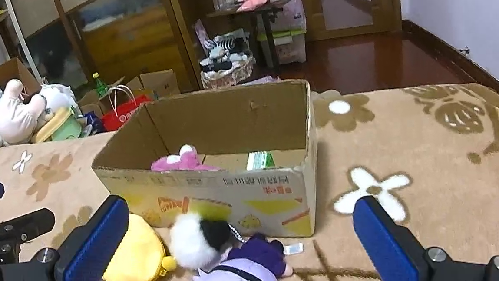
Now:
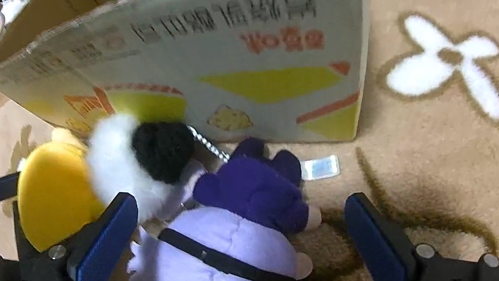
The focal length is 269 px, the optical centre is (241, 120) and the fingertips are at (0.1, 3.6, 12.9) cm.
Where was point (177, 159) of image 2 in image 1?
[221, 239]
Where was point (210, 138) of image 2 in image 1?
[238, 231]
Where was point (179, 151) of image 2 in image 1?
[222, 235]
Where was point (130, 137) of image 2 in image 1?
[199, 224]
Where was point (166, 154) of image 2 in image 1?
[217, 235]
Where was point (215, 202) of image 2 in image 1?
[240, 256]
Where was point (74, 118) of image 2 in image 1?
[152, 211]
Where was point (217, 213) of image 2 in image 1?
[242, 259]
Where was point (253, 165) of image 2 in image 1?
[260, 242]
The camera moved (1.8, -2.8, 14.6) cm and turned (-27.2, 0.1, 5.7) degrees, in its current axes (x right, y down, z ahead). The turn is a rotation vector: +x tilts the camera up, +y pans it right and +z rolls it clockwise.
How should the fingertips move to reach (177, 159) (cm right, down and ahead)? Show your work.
In image 1: (221, 239)
Lens distortion: too large to triangulate
Depth by eye ≈ 13.3 cm
Right of the camera ≈ -3.3 cm
Down from the camera ≈ 2.0 cm
Offset = (right, down, depth) − fingertips = (-3.3, 2.0, 13.3) − (0.1, 3.6, 12.9) = (-3.4, -1.6, 0.4) cm
Between the fingers? maybe
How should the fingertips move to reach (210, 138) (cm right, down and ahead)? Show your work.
In image 1: (238, 231)
Lens distortion: too large to triangulate
Depth by eye ≈ 15.7 cm
Right of the camera = (x − centre x) × depth / focal length = (210 − 241) × 15.7 / 269 = -1.8 cm
Down from the camera = (y − centre y) × depth / focal length = (138 − 120) × 15.7 / 269 = 1.1 cm
Offset = (right, down, depth) − fingertips = (-1.8, 1.1, 15.7) − (0.1, 3.6, 12.9) = (-1.9, -2.5, 2.8) cm
Between the fingers? no
